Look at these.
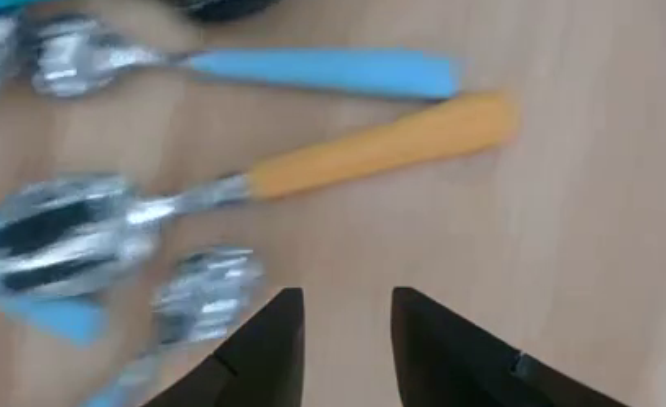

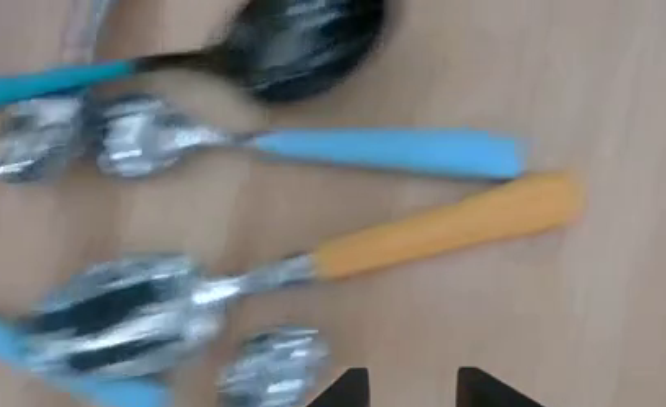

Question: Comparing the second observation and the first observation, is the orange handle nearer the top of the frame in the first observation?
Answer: Yes.

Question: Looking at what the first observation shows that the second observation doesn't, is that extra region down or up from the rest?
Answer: Down.

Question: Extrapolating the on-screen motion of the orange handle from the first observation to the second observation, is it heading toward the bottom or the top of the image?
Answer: The bottom.

